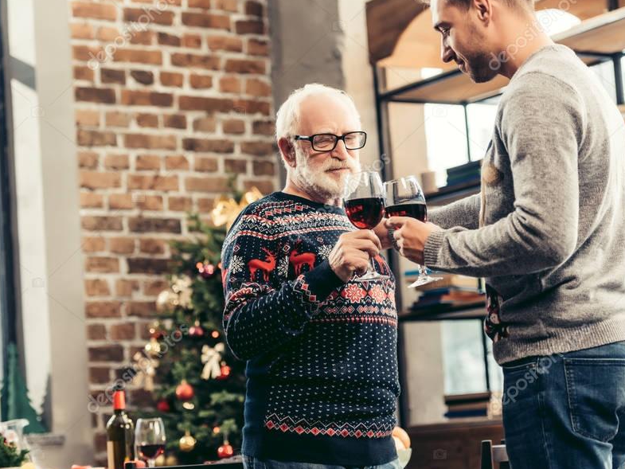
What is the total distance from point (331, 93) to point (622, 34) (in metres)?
2.12

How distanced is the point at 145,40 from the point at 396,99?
127cm

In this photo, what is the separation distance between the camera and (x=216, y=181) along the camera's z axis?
5230 millimetres

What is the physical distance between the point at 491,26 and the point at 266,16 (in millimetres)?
3956

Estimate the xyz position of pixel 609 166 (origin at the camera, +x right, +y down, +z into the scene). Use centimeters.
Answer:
(45, -10, 163)

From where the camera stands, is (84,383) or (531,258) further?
(84,383)

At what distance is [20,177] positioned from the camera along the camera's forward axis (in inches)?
193

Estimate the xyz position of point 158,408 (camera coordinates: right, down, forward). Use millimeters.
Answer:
(-645, 732, 4467)

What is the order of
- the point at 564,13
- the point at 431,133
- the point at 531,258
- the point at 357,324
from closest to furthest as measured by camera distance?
1. the point at 531,258
2. the point at 357,324
3. the point at 564,13
4. the point at 431,133

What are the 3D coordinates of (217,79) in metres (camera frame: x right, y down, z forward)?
(-0.47, -0.77, 5.32)

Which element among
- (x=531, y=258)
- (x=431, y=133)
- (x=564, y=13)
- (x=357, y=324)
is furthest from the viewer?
(x=431, y=133)

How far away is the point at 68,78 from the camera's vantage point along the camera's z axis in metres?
4.93

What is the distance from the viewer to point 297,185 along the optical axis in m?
2.14

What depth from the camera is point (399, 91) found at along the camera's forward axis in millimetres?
4811

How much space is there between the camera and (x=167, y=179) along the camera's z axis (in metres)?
5.11

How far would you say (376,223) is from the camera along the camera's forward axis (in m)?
1.91

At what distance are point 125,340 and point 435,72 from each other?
1.89 m

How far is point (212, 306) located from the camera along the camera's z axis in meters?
4.36

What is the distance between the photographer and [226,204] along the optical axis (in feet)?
14.8

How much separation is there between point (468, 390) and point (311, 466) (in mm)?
3120

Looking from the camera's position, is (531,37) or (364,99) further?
(364,99)

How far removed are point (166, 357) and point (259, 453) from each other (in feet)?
8.78

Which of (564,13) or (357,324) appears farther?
(564,13)
